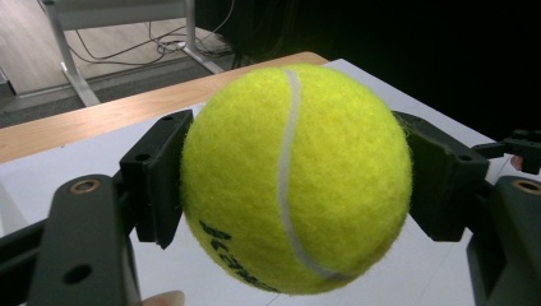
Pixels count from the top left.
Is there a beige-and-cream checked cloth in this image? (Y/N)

N

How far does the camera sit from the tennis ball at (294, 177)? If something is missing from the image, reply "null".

Somewhere near 6.3 cm.

